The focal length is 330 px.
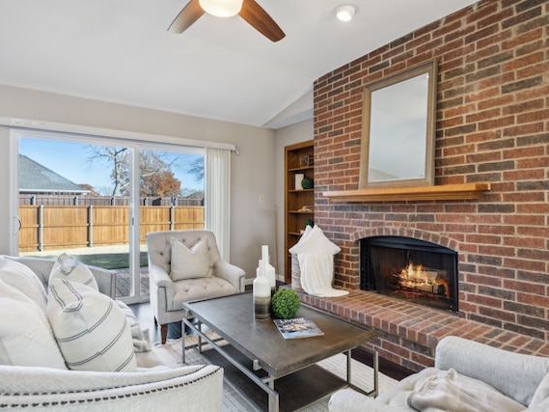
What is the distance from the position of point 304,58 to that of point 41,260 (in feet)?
9.16

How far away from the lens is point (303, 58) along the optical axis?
3.22 m

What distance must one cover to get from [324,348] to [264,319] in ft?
1.64

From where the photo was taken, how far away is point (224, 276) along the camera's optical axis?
333 cm

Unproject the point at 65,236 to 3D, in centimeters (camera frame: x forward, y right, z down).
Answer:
(366, -226, 33)

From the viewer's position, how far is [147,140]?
393 centimetres

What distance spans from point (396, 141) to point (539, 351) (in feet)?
5.63

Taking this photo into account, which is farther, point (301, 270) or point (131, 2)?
point (301, 270)

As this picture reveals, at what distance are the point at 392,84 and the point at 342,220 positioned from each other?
4.38ft

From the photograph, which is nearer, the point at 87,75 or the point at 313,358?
the point at 313,358

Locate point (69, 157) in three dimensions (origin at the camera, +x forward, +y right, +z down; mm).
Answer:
(3662, -2210, -522)

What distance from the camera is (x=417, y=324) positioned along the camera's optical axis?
7.33 feet

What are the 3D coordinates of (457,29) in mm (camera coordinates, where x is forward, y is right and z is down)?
(2371, 1345, -1294)

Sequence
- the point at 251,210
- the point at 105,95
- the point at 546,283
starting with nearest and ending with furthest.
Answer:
the point at 546,283, the point at 105,95, the point at 251,210

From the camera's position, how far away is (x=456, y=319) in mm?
2287

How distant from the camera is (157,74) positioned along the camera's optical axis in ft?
11.2

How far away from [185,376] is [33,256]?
3.34 meters

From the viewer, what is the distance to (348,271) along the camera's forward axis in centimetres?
323

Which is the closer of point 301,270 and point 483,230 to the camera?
point 483,230

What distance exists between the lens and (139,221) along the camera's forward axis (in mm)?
4009

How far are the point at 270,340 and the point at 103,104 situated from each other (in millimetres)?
3273

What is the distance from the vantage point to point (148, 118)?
399cm

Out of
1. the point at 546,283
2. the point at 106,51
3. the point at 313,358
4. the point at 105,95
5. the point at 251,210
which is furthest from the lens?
the point at 251,210
